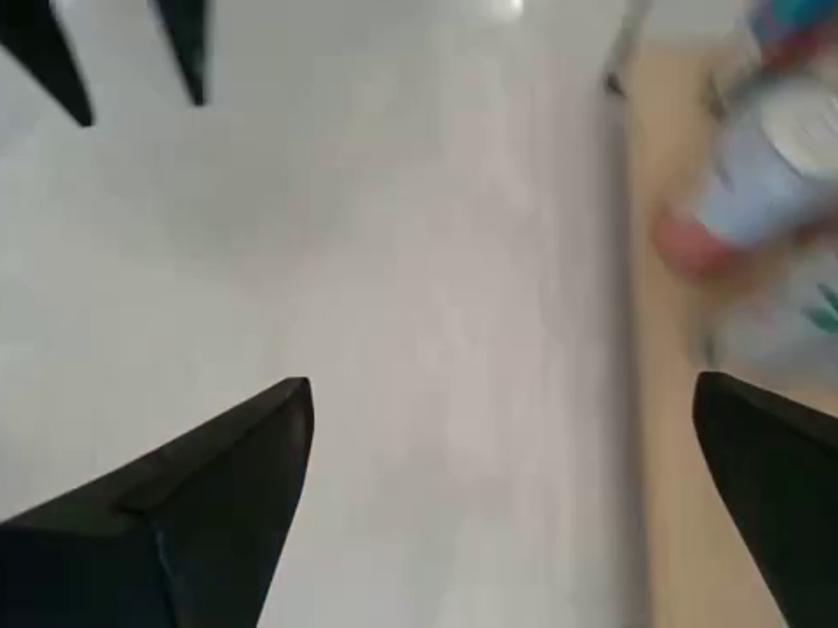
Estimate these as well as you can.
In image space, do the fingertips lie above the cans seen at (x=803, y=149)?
No.
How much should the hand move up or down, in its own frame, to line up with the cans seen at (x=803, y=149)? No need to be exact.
Up: 4 cm.
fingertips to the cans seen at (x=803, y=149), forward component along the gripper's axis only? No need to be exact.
16 cm.
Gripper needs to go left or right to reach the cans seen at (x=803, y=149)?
Right.
